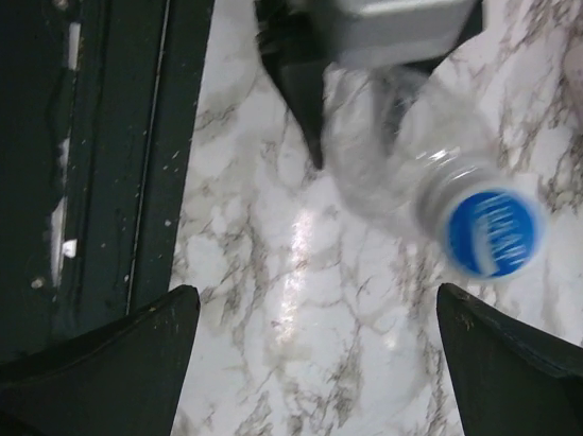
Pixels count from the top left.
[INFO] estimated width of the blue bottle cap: 0.026 meters
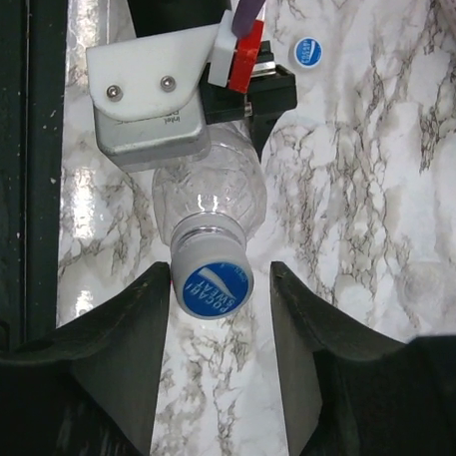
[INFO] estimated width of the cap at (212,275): 0.028 meters
